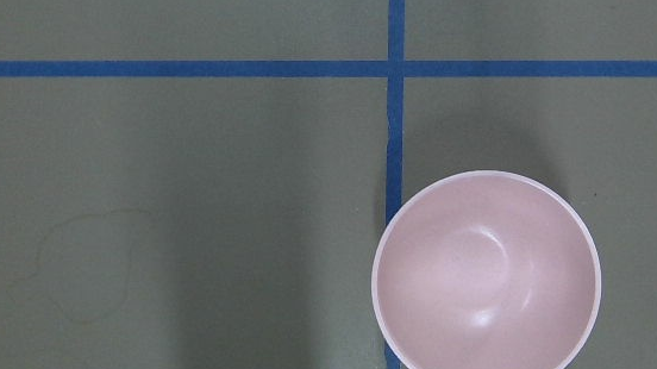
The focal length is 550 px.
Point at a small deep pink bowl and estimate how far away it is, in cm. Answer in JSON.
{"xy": [487, 281], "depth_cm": 34.6}
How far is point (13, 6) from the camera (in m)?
0.35
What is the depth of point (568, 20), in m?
0.34
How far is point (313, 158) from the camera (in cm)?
35.0
